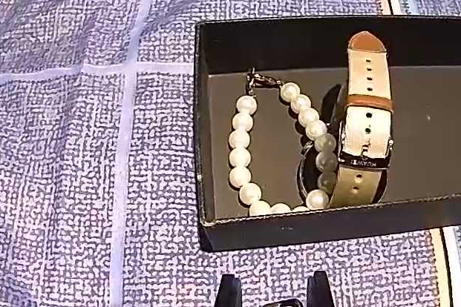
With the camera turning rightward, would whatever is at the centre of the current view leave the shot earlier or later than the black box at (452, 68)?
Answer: Earlier.
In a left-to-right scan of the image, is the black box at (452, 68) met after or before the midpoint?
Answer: After.
